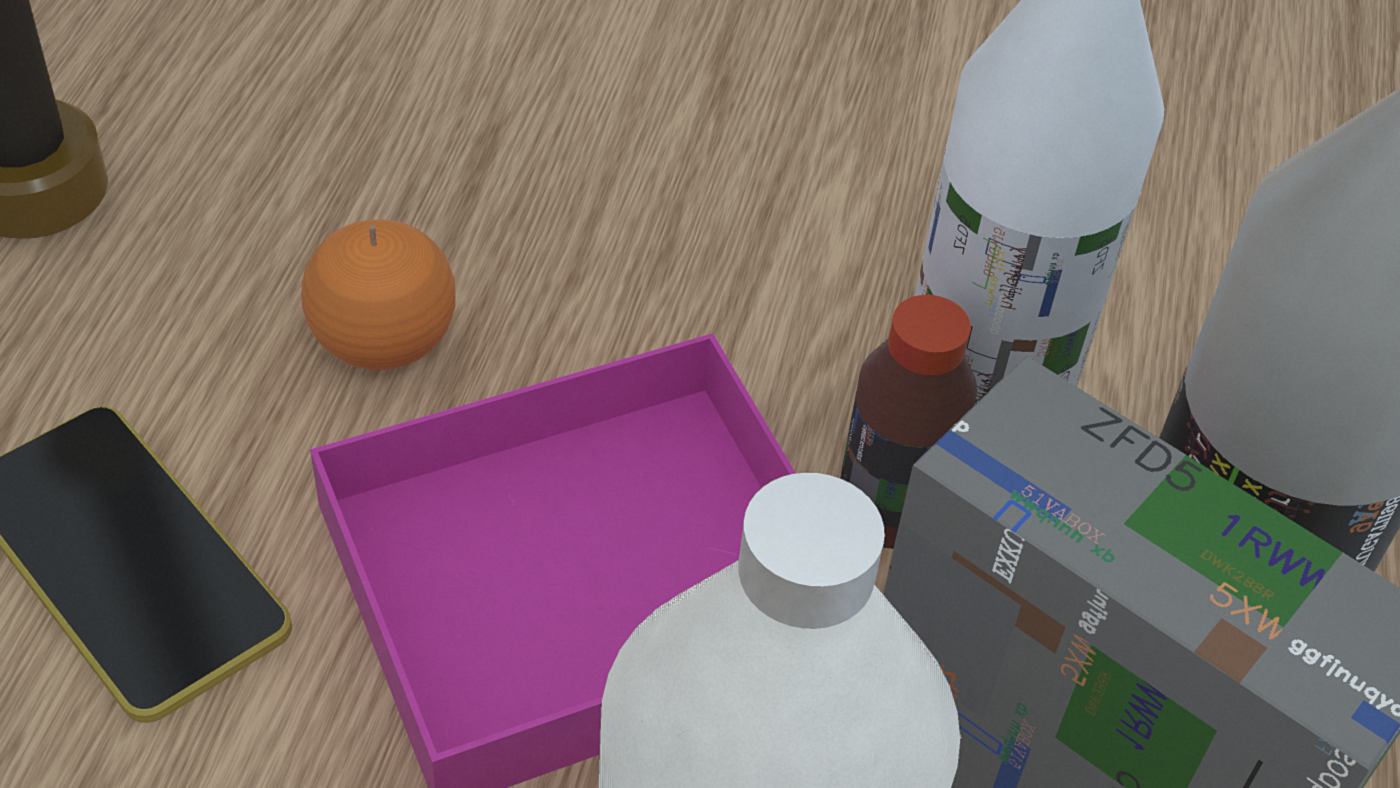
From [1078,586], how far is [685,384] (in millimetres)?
321

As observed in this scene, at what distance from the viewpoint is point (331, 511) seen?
29.20 inches

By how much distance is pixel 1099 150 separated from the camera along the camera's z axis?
0.665 m

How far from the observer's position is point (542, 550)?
76.8cm

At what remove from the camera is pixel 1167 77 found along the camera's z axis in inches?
39.24

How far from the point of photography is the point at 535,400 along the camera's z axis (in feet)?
2.575

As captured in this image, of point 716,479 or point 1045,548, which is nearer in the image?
point 1045,548

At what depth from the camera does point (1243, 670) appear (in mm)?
504

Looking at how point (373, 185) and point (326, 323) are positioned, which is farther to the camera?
point (373, 185)

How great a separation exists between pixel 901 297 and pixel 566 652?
0.252m

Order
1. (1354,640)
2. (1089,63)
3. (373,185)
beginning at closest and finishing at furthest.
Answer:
1. (1354,640)
2. (1089,63)
3. (373,185)

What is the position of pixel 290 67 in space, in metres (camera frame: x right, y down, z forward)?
(-0.211, -0.168, 0.961)

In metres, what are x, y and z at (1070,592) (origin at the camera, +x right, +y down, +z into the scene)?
(0.105, 0.056, 0.530)

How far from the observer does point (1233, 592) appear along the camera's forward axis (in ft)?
1.710

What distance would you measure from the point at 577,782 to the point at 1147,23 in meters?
0.559

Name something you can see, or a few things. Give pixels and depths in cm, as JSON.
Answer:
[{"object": "tray", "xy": [539, 546], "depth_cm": 76.9}, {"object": "phone", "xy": [132, 565], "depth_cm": 74.5}]

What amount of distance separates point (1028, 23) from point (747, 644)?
327 millimetres

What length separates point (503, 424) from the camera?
788 mm
